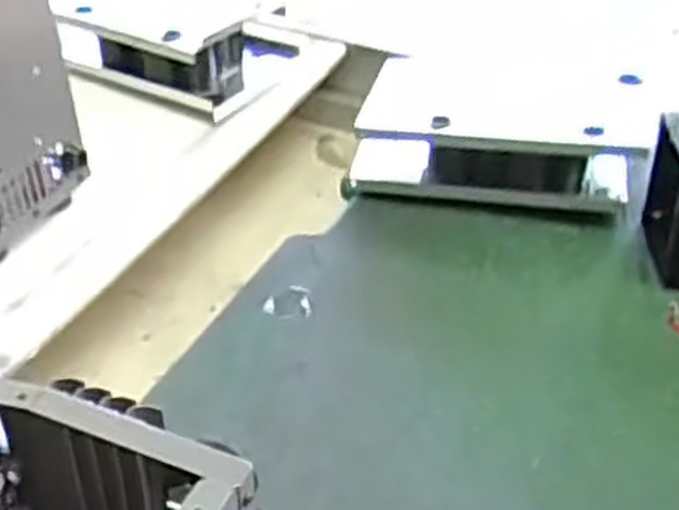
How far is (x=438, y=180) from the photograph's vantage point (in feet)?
2.619

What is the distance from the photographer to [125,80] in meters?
0.944

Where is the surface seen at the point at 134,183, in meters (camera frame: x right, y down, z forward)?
(-0.184, -0.063, 0.846)

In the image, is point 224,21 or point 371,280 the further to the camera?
point 224,21

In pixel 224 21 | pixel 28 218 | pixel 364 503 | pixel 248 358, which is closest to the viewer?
pixel 364 503

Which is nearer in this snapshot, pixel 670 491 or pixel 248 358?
pixel 670 491

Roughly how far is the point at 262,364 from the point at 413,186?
0.774 ft

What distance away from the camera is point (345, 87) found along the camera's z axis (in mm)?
1042

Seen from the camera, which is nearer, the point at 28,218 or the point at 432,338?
the point at 432,338

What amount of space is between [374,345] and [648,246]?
246 mm

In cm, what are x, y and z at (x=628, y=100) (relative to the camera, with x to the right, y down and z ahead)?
(22.8, -12.1, 77.9)

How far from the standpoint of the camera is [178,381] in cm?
62.6

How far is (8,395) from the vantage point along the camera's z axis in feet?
1.381

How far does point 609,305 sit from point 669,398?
0.092 m

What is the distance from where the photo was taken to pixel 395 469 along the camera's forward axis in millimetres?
569

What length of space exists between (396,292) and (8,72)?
0.333 meters

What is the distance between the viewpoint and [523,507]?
0.559m

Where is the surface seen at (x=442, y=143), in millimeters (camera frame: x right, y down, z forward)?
(82, -88, 774)

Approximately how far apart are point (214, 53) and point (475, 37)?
0.287 metres

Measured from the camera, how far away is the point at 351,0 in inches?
43.25

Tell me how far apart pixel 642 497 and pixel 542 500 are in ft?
0.193

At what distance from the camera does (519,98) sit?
0.823 meters

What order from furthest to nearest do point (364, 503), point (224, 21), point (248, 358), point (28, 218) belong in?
point (224, 21)
point (28, 218)
point (248, 358)
point (364, 503)
